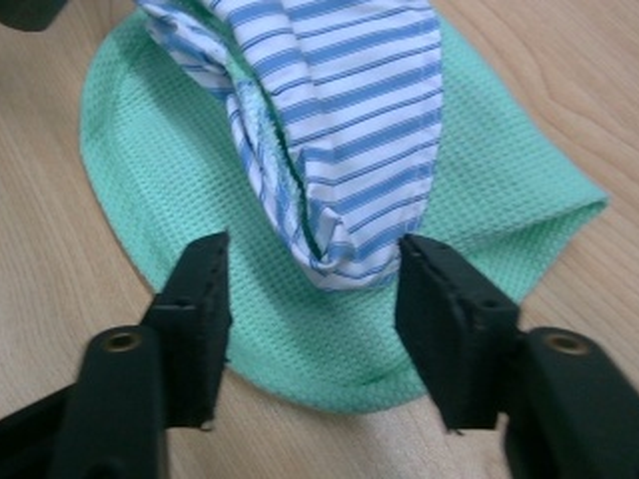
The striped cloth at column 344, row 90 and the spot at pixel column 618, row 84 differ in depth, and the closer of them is the striped cloth at column 344, row 90.
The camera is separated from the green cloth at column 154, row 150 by 153 mm.
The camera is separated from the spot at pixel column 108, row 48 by 159 mm.
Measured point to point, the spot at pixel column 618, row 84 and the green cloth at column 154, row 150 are 193 mm apart.
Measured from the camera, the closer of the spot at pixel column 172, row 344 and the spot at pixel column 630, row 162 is the spot at pixel column 172, row 344.
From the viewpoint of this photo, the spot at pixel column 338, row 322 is 139 mm away.
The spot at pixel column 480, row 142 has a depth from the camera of 144 mm.
